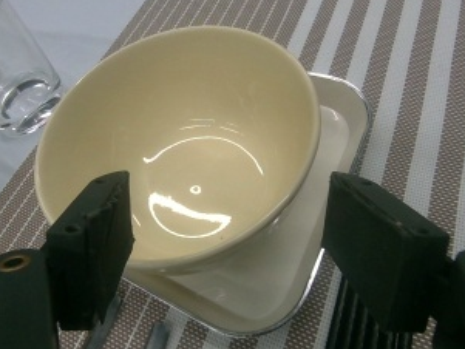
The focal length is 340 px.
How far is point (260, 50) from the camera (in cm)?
15.6
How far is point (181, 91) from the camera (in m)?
0.191
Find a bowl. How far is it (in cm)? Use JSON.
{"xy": [192, 111], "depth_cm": 19.7}
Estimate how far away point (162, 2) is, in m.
0.312
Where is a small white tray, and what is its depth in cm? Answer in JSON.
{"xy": [241, 297], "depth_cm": 16.0}
